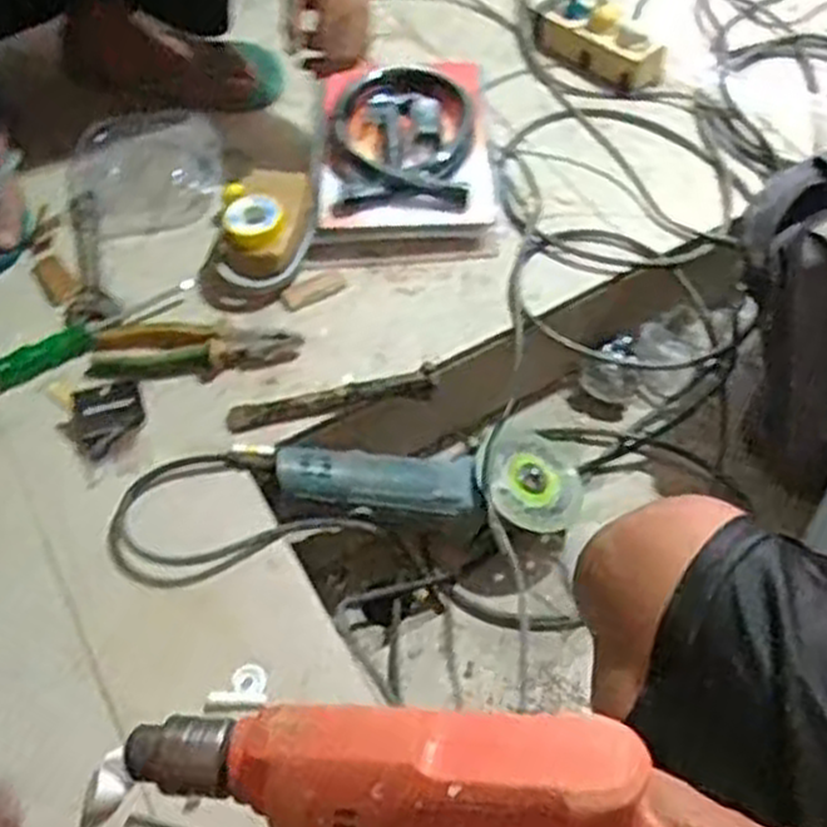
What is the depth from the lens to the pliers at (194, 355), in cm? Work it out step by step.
Edges: (94, 350), (299, 353)
Actual span across the view ≈ 18.4 cm
Span in pixels = √((299 − 94)² + (353 − 350)²) = 205 px
Focal length ≈ 960 px
Depth = focal length × actual span ÷ span in pixels = 960 × 18.4 ÷ 205 = 86.2 cm
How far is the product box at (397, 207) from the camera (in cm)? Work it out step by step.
Edges: (404, 67), (404, 261)
Actual span across the view ≈ 20.0 cm
Span in pixels = 261 − 67 = 194 px
Depth = focal length × actual span ÷ span in pixels = 960 × 20.0 ÷ 194 = 99.0 cm
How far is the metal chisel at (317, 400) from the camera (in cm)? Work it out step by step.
Edges: (225, 425), (432, 379)
Actual span across the view ≈ 18.4 cm
Span in pixels = √((432 − 225)² + (425 − 379)²) = 212 px
Depth = focal length × actual span ÷ span in pixels = 960 × 18.4 ÷ 212 = 83.3 cm
